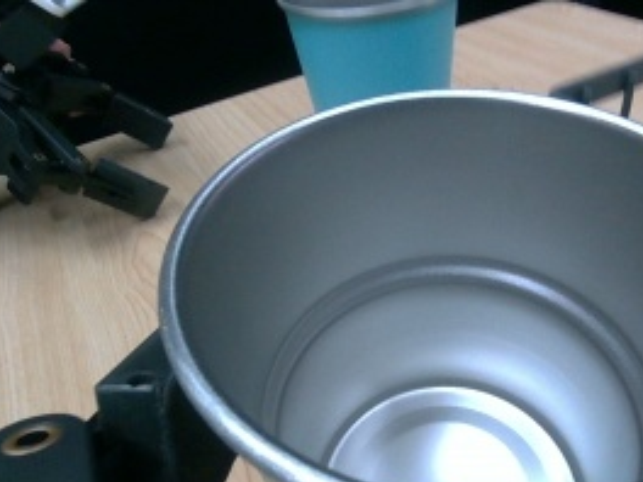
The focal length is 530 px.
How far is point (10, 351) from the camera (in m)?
0.25
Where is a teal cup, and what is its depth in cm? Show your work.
Location: (371, 42)
Edge pixels: (298, 54), (451, 54)
Span in pixels = 451 - 298 = 153 px
Real span ~ 6.9 cm
Distance = focal length * real span / span in pixels = 530 * 6.9 / 153 = 23.9 cm
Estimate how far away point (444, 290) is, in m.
0.12
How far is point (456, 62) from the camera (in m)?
0.46
